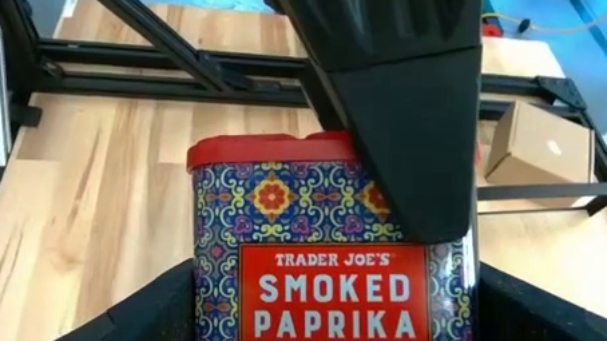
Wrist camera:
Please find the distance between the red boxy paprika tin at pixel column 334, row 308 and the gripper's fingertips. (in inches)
1 in
